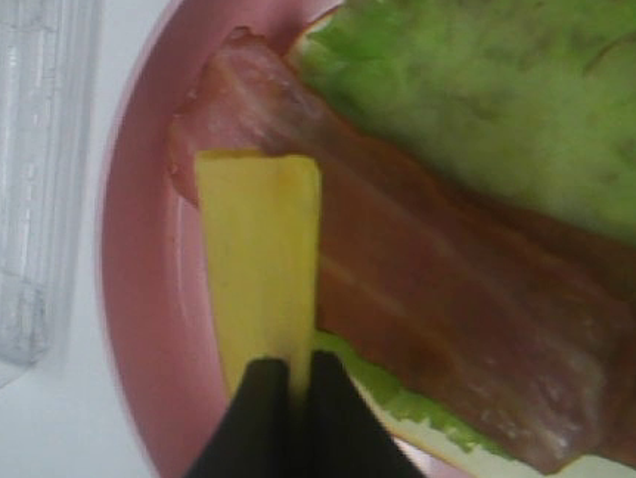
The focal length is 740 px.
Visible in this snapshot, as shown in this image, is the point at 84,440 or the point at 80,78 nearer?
the point at 80,78

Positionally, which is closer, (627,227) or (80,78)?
(627,227)

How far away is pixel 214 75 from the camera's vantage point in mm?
195

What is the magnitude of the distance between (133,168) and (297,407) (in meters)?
0.121

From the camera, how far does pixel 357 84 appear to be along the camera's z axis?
0.175 m

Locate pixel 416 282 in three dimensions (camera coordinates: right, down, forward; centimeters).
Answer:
(2.2, 1.0, 16.8)

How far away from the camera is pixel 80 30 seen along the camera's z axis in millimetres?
240

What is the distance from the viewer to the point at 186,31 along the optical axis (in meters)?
0.192

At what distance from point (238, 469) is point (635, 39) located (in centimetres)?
11.4

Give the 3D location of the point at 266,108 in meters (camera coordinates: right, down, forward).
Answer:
(-0.013, -0.033, 0.183)

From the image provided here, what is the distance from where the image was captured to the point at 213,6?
18.9cm

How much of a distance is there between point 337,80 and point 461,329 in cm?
6.5

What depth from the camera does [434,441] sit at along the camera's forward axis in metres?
0.183

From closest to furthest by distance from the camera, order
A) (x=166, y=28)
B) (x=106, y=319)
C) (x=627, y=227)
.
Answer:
(x=627, y=227) < (x=166, y=28) < (x=106, y=319)

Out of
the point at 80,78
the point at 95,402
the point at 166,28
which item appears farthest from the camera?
the point at 95,402

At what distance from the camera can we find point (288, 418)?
103mm

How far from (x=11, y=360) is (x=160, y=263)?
0.098 metres

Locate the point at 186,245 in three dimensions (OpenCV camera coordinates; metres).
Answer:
(-0.039, 0.002, 0.220)

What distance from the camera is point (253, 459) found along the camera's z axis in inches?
3.40

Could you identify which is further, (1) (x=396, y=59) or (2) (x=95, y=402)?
(2) (x=95, y=402)

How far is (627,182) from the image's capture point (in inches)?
5.93

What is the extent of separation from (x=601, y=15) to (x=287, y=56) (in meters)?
0.074

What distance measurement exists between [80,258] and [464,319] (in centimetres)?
14.8
